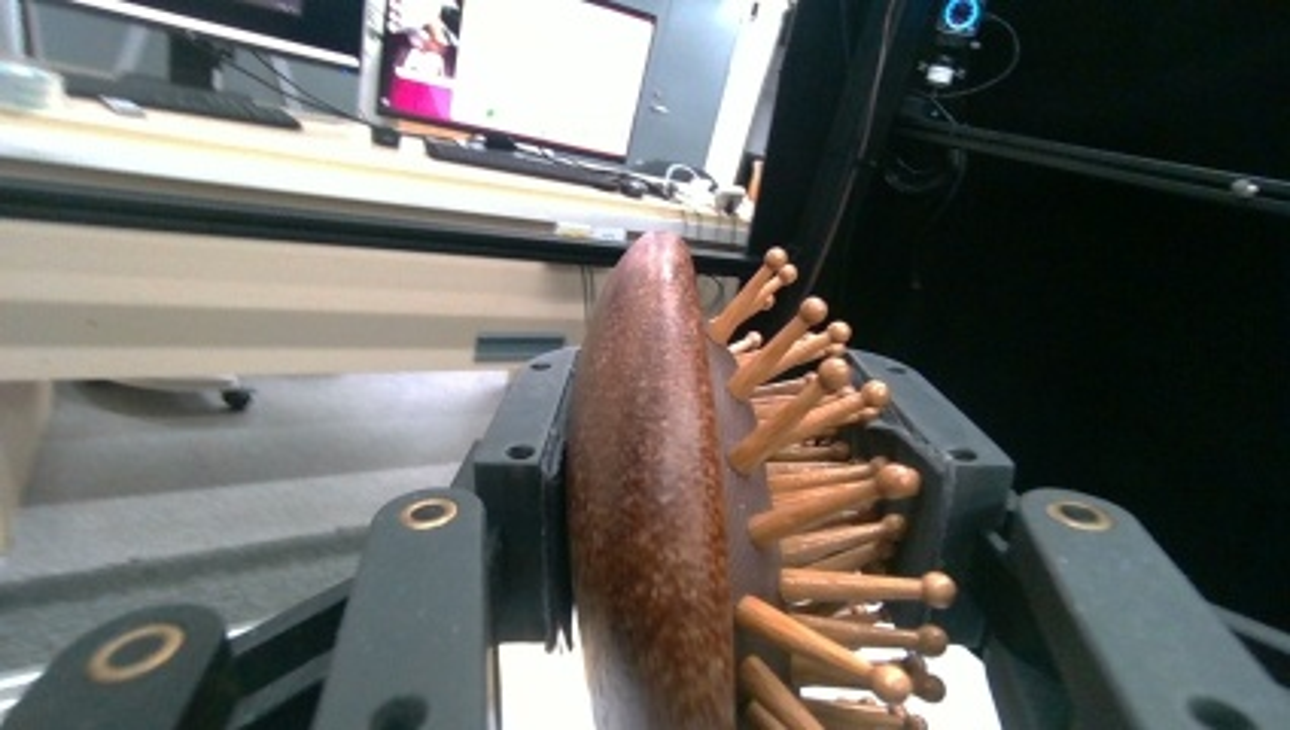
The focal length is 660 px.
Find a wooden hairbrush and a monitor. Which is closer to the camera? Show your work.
Wooden hairbrush: at (673, 512), depth ≈ 6.8 cm
Monitor: at (518, 68), depth ≈ 149.4 cm
Compare the depths: 6.8 < 149.4
Answer: wooden hairbrush
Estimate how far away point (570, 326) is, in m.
1.50
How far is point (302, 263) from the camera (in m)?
1.16
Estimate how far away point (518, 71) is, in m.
1.50
